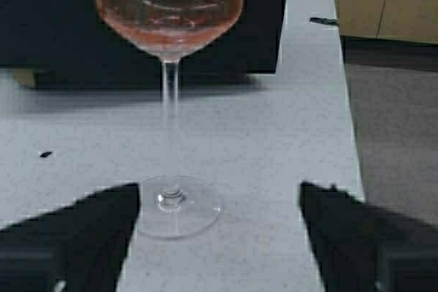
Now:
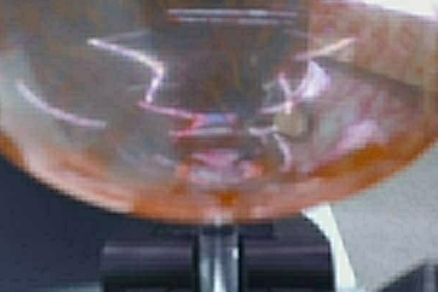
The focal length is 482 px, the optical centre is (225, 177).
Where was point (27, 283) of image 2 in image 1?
[89, 75]
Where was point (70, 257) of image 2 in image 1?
[119, 55]
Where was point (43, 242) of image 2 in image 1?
[99, 39]
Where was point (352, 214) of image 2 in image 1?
[412, 142]
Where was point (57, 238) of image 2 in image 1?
[109, 37]
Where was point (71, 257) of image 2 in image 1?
[120, 55]
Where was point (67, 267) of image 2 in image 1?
[117, 64]
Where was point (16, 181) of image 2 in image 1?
out of view
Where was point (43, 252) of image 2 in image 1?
[99, 48]
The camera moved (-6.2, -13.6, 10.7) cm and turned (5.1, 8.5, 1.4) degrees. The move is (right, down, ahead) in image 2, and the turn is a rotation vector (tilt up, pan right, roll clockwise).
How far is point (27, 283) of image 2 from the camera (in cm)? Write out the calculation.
Same point in image 1: (89, 75)
Lens distortion: small
Corrected for the turn = (89, 75) rotated by (-5.1, -8.5, -1.4) degrees = (8, 119)
Parallax in y = 119 - 283 = -164 px
Pixels from centre = 119 - 177 = -58 px
Depth = (focal length * move down - pixels from centre * move ahead) / parallax = (482 * (-13.6) - (-58) * 10.7) / (-164) = (-6555.2 - (-620.6)) / (-164) = -5934.6 / (-164) = 36.2 cm
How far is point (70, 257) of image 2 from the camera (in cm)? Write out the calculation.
Same point in image 1: (119, 55)
Lens distortion: small
Corrected for the turn = (119, 55) rotated by (-5.1, -8.5, -1.4) degrees = (41, 99)
Parallax in y = 99 - 257 = -158 px
Pixels from centre = 99 - 177 = -78 px
Depth = (focal length * move down - pixels from centre * move ahead) / parallax = (482 * (-13.6) - (-78) * 10.7) / (-158) = (-6555.2 - (-834.6)) / (-158) = -5720.6 / (-158) = 36.2 cm
